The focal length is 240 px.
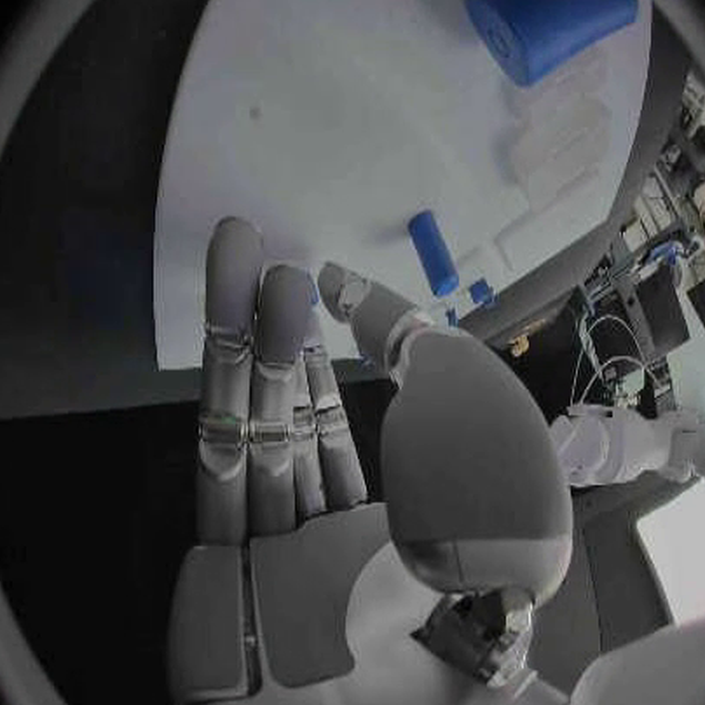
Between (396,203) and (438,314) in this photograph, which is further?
(438,314)

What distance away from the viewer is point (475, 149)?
0.325 ft

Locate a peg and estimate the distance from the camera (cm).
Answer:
[431, 252], 11.5 cm

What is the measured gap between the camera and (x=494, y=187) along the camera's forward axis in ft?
0.411

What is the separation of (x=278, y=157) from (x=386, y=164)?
48 mm

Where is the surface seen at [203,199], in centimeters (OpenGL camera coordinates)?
(-6.1, 5.0, -7.8)

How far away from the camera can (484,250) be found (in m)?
0.190

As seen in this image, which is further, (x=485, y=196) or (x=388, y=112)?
(x=485, y=196)

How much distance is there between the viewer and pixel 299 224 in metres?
0.108

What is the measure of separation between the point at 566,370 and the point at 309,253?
9.871 feet

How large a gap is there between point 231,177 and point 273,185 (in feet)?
0.057

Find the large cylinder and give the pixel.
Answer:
(552, 14)

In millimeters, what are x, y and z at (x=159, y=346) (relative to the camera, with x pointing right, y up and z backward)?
(-146, 6, -144)

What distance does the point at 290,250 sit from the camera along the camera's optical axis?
120 mm

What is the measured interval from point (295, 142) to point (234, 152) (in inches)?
0.88

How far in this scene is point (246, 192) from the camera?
8.3cm

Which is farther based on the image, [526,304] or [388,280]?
[526,304]

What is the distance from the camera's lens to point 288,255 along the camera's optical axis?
123 millimetres

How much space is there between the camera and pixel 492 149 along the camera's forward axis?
100 mm
